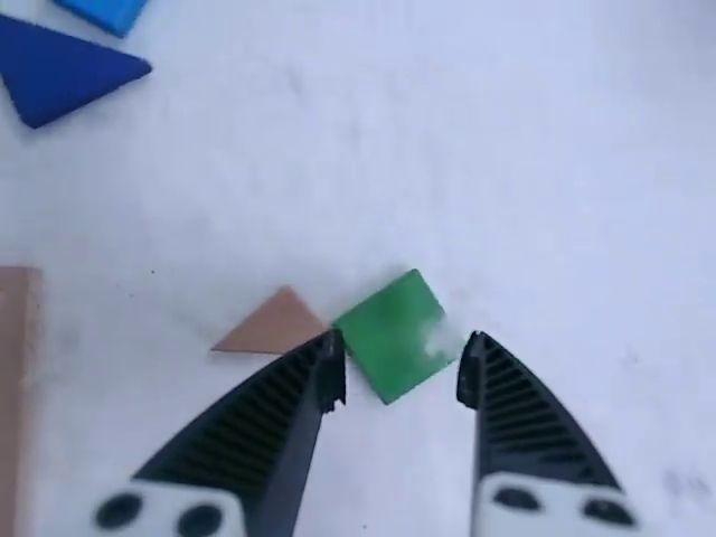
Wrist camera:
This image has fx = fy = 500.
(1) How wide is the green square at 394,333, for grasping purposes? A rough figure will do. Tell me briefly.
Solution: About 36 mm across.
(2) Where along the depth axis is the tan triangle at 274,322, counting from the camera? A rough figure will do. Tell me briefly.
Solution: About 176 mm.
